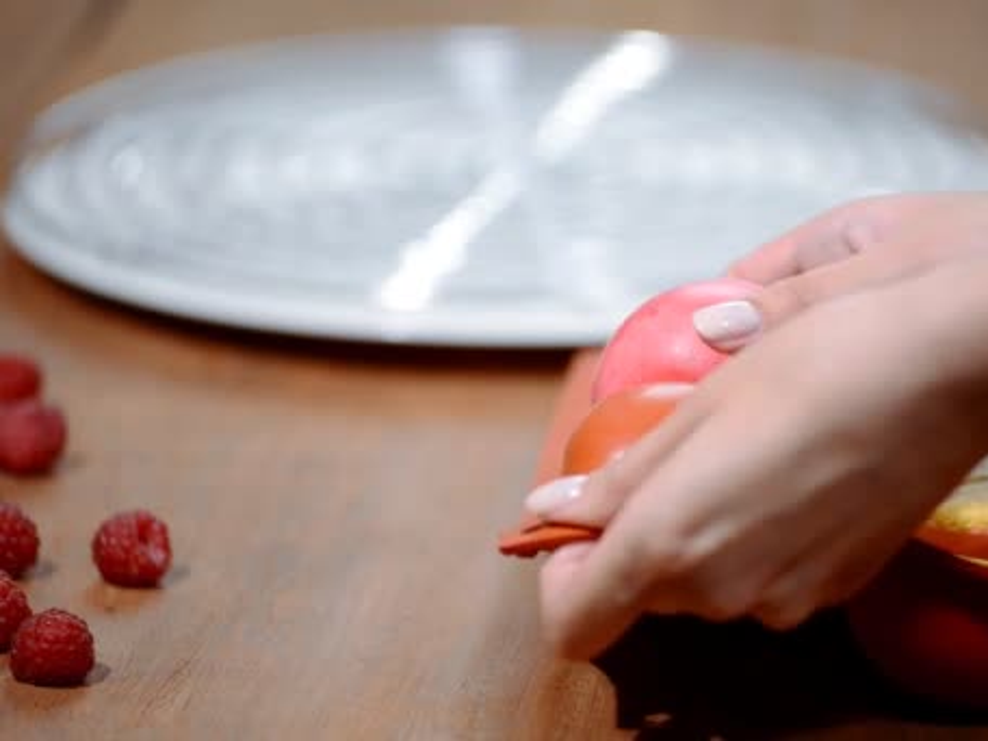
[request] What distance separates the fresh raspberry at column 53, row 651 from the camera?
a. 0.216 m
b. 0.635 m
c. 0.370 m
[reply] b
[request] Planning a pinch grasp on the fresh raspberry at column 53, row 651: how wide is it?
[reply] 0.020 m.
